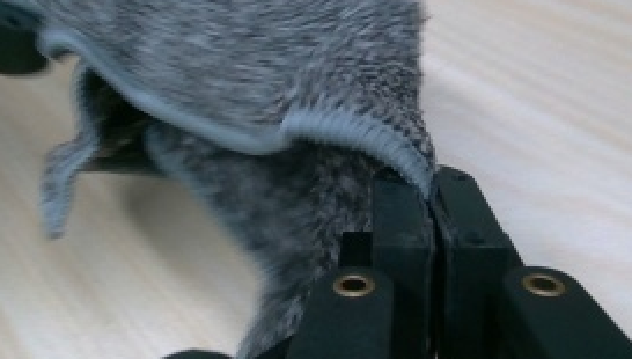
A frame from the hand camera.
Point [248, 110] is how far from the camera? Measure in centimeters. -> Around 10.4 cm.
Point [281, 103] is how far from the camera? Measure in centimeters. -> Around 10.3 cm.
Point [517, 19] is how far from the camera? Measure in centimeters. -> Around 20.8 cm.
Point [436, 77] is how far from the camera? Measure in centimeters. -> Around 20.1 cm.
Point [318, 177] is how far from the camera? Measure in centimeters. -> Around 13.0 cm.
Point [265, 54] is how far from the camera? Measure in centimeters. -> Around 11.9 cm.
